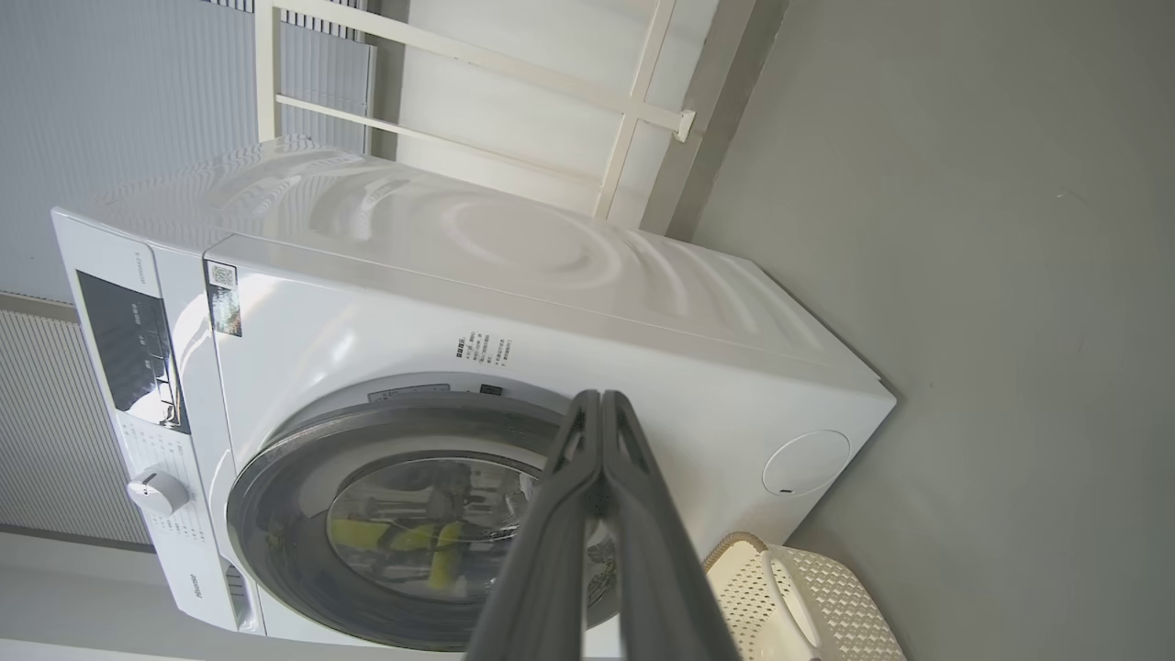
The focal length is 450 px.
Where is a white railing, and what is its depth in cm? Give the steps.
Location: (630, 104)
Edge pixels: (257, 109), (667, 109)
Apparent size = 667 - 257 = 410 px
Physical size ≈ 82.2 cm
Distance from the camera = focal length * physical size / apparent size = 450 * 82.2 / 410 = 90.2 cm
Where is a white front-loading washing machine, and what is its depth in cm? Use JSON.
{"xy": [356, 315], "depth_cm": 35.1}
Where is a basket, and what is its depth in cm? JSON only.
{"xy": [813, 595], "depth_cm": 41.4}
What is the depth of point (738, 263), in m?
0.695
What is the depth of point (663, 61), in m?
1.011
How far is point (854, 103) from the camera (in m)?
0.622
